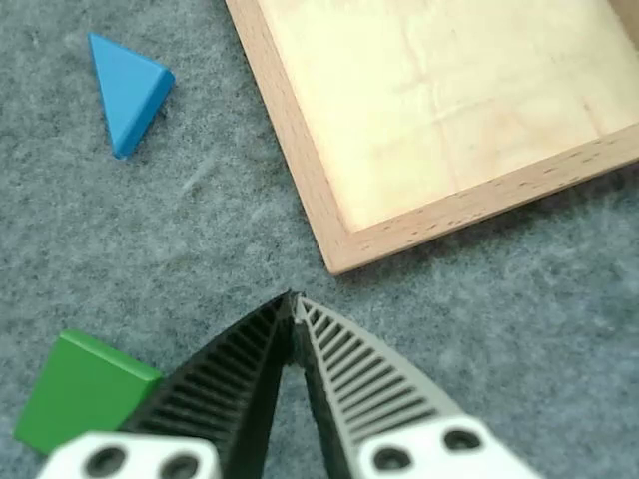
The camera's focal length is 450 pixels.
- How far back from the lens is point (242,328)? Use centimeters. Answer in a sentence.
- Point (242,328) is at a depth of 11.0 cm.
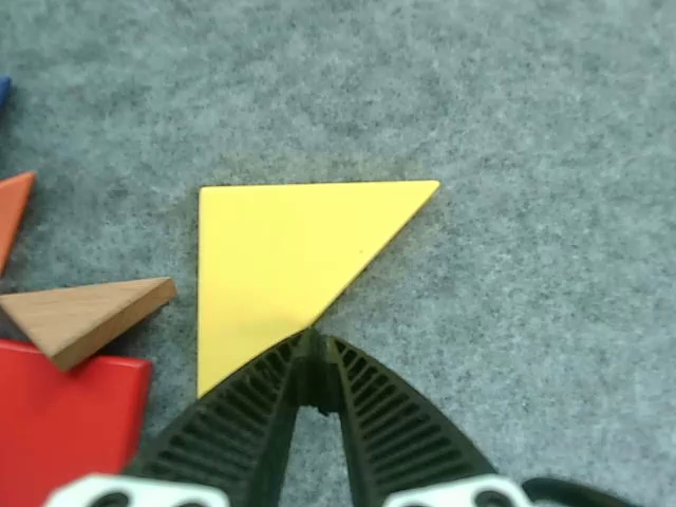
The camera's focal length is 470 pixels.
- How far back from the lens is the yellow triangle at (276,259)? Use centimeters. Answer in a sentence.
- The yellow triangle at (276,259) is at a depth of 12.9 cm.
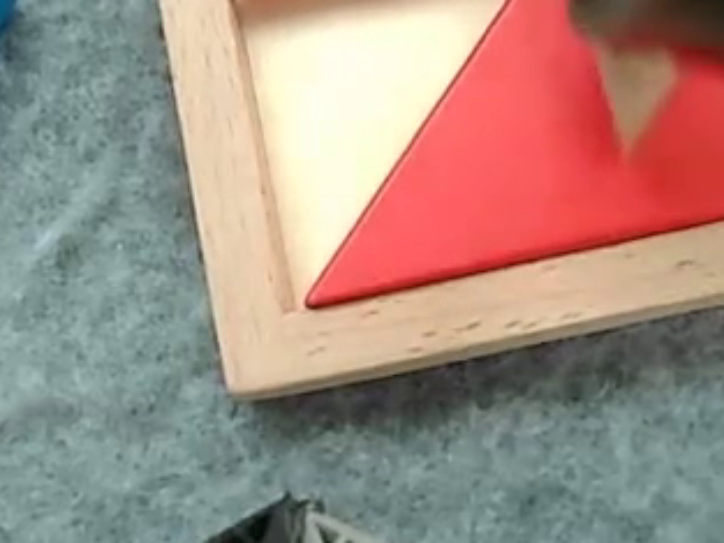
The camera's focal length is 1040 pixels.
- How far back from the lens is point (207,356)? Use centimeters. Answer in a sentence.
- Point (207,356) is at a depth of 14.4 cm.
